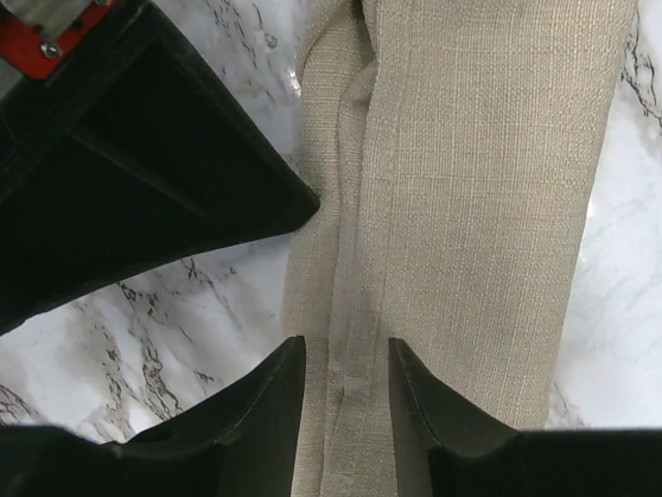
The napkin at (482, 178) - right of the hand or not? yes
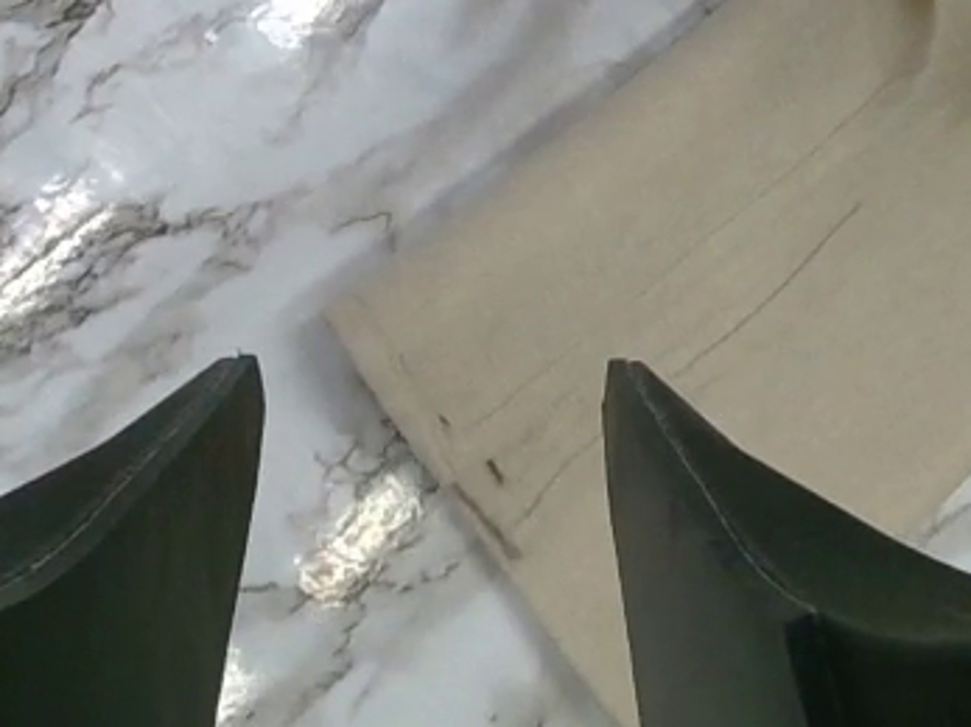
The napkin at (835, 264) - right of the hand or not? yes
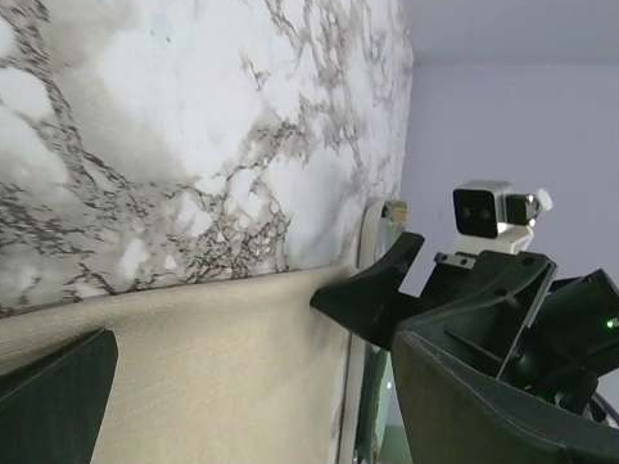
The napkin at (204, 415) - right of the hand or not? no
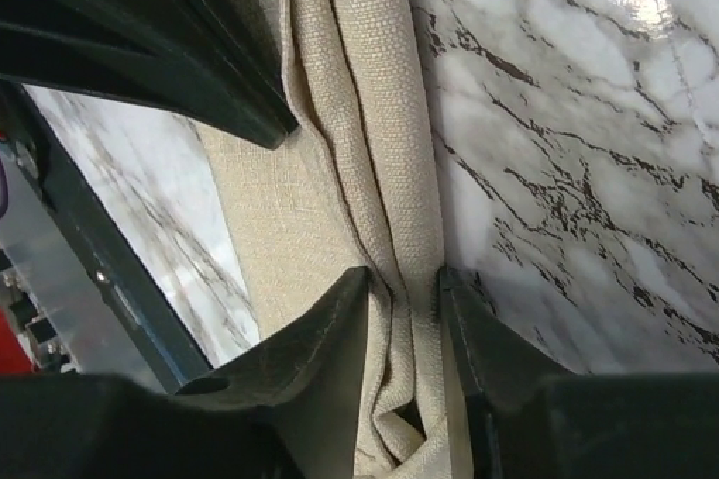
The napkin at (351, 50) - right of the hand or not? no
